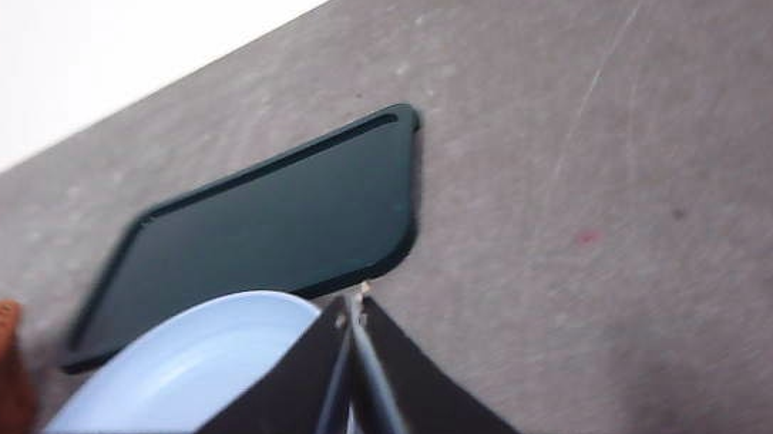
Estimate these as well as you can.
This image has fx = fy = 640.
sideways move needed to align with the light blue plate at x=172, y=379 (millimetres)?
95 mm to the left
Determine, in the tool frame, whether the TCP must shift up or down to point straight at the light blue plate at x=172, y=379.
down
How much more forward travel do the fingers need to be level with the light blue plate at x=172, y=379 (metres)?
0.174 m
